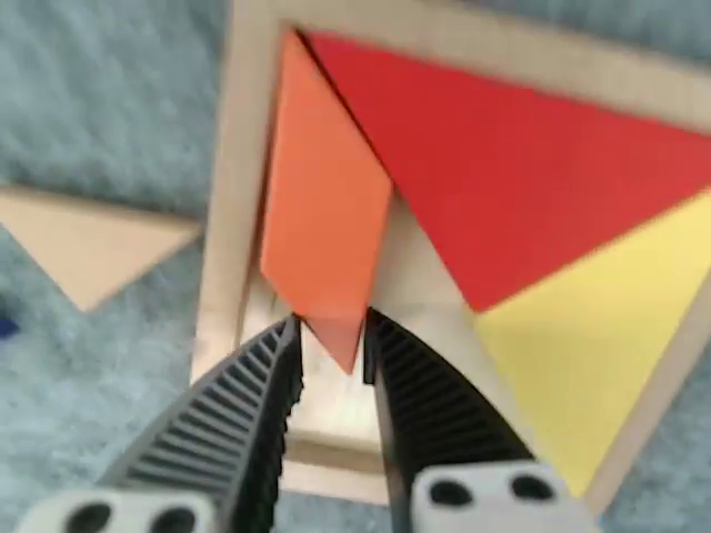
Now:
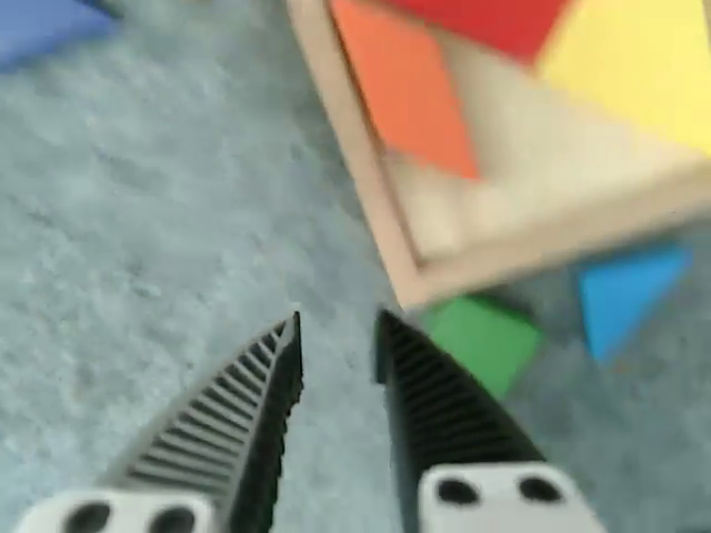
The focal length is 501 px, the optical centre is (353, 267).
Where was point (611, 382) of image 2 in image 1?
out of view
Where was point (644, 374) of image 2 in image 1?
out of view
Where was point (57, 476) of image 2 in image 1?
out of view
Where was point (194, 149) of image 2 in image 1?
[123, 446]
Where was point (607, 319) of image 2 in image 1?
out of view
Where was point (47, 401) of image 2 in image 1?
out of view
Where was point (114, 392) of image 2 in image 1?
out of view
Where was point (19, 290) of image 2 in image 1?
out of view
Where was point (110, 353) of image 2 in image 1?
out of view
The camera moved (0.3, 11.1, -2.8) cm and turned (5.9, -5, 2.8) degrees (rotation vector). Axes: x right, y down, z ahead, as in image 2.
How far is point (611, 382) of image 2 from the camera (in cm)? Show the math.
In image 1: out of view, so can't triangulate
Depth: about 19.2 cm
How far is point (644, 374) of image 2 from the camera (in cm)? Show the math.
In image 1: out of view, so can't triangulate
Depth: about 19.1 cm
